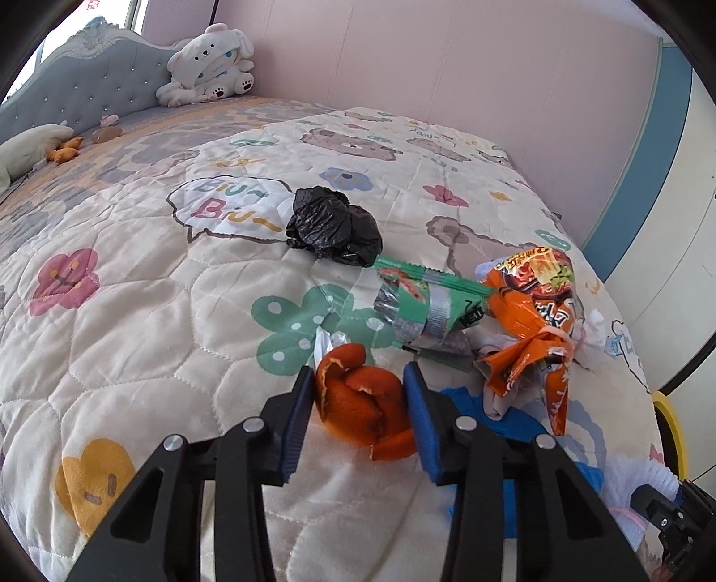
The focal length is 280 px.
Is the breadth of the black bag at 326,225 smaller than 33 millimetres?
No.
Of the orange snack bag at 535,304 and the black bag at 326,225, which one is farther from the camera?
That would be the black bag.
